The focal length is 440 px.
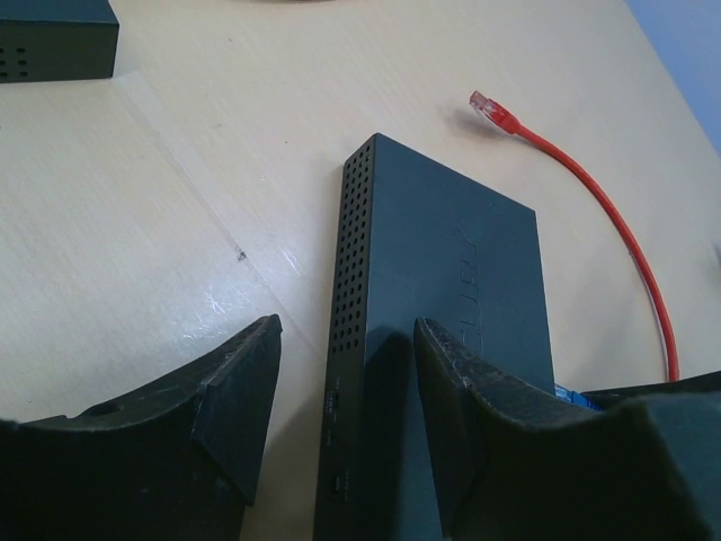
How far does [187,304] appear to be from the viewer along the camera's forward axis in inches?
5.52

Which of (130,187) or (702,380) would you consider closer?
(130,187)

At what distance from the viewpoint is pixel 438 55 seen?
0.262 meters

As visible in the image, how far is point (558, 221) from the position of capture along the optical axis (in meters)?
0.281

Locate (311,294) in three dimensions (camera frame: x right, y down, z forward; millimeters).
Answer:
(-20, 7, 166)

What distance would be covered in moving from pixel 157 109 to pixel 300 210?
61mm

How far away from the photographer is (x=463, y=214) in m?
0.191

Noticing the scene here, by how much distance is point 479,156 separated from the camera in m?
0.254

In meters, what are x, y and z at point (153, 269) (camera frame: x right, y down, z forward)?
(-0.066, -0.002, 0.138)

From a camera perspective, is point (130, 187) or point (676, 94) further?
point (676, 94)

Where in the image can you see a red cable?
(631,237)

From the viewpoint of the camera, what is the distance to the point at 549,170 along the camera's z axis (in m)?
0.294

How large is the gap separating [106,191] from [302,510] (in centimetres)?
11.9

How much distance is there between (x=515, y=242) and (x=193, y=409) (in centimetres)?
16.9

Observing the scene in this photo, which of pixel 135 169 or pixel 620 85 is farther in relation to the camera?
pixel 620 85

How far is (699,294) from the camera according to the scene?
0.372m

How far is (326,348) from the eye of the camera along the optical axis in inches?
6.41

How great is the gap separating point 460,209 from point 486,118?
0.095 m
